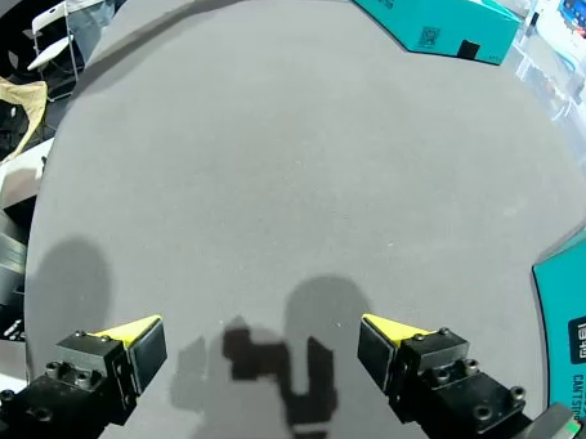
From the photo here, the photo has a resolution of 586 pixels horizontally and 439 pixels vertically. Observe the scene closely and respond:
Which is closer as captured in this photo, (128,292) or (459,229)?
(128,292)

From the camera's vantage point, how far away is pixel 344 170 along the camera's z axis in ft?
0.911

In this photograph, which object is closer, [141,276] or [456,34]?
[141,276]

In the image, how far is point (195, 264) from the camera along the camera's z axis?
0.231 metres

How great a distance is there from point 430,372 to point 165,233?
244 millimetres

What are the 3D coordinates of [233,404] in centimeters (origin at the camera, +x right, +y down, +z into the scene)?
(-4.4, 15.2, 18.2)

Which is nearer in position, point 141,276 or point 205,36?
point 141,276

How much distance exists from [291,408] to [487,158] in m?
0.374

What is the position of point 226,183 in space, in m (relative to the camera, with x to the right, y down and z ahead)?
(-0.067, -0.036, 0.266)

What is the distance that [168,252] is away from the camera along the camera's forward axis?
0.768ft

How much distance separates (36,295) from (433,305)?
1.394 feet

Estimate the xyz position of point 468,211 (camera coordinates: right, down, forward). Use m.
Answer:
(0.200, -0.009, 0.264)

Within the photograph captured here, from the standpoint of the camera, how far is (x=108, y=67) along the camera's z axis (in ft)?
1.202

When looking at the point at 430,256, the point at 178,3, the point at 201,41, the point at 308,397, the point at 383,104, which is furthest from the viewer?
the point at 178,3

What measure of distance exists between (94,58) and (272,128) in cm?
46.6

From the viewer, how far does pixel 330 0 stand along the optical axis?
18.97 inches

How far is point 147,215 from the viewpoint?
248mm

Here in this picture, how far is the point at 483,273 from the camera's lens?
23.5cm

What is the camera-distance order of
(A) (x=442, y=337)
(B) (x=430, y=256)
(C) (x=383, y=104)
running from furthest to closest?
(C) (x=383, y=104), (B) (x=430, y=256), (A) (x=442, y=337)

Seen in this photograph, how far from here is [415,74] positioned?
36.3 centimetres

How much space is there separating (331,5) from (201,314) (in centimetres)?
63.6

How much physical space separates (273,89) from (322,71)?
83 mm

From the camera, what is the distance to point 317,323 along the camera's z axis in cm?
21.5
